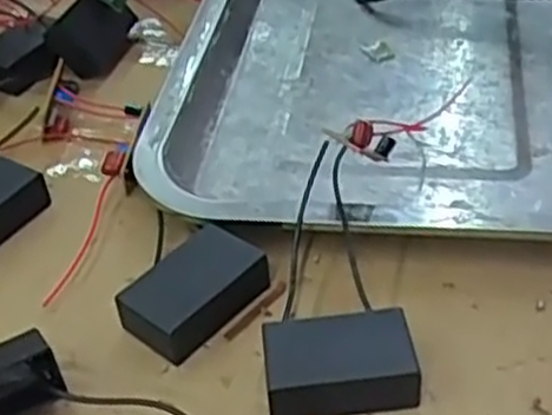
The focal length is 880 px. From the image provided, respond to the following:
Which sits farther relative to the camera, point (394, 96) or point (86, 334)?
point (394, 96)

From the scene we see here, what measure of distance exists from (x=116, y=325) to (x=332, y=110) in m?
0.148

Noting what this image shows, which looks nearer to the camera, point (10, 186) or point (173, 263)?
point (173, 263)

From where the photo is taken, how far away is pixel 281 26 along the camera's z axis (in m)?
0.469

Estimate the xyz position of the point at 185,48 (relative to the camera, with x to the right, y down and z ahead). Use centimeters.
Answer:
(-4.4, -7.7, 43.0)

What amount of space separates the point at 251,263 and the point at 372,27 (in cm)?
19.3

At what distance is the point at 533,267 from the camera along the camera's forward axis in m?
0.324

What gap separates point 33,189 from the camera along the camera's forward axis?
0.367m

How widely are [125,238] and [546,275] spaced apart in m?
0.163

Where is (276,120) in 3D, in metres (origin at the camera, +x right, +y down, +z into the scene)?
(0.000, -0.040, 0.403)

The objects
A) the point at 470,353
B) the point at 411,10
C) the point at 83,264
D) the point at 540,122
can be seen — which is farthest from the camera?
the point at 411,10

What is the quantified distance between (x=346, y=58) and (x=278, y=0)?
0.079m

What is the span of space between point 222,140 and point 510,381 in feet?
0.567

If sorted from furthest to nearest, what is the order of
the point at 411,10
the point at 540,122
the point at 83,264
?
the point at 411,10 > the point at 540,122 > the point at 83,264

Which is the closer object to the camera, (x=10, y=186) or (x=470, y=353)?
(x=470, y=353)

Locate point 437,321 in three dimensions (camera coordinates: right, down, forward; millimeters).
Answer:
(56, 40, 309)

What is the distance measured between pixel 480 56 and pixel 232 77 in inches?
4.83

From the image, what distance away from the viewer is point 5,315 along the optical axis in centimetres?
32.7

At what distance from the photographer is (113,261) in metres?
0.346

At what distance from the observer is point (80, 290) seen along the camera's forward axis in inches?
13.15

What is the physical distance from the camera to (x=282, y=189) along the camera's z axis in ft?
1.198

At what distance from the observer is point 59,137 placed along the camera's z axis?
406mm

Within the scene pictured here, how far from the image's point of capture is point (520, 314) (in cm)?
30.8
